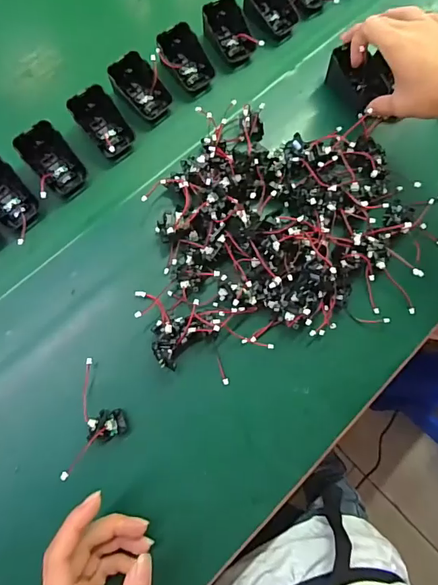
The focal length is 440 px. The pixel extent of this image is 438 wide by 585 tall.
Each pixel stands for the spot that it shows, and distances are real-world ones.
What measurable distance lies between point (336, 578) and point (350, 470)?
0.719m

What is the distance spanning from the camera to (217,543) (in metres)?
0.386

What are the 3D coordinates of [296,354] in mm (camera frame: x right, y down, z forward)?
(72, 57, 420)

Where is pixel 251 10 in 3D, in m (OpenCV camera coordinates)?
(0.038, -0.334, 0.503)

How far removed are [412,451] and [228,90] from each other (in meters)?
1.019

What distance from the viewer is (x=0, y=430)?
0.382m

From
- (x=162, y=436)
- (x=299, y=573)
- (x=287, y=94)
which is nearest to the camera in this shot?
(x=162, y=436)

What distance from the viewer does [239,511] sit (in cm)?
39.2

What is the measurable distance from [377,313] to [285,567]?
0.260m

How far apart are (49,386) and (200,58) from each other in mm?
379

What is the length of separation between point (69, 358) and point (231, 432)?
16.0 centimetres

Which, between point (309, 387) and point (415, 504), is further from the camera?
point (415, 504)

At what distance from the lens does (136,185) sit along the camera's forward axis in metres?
0.453

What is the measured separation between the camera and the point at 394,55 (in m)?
0.389

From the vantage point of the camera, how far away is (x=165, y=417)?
400 mm

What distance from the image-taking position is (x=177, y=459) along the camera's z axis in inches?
15.62

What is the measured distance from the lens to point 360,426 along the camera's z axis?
1102 millimetres

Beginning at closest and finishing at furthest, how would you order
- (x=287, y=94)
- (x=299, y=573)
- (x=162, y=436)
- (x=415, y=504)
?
(x=162, y=436), (x=299, y=573), (x=287, y=94), (x=415, y=504)

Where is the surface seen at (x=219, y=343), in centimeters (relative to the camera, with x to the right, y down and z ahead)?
(0.0, 4.6, 41.2)

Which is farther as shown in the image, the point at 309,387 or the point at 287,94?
the point at 287,94

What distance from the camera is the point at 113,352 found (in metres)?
0.407

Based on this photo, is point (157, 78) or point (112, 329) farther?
point (157, 78)

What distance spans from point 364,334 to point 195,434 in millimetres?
183
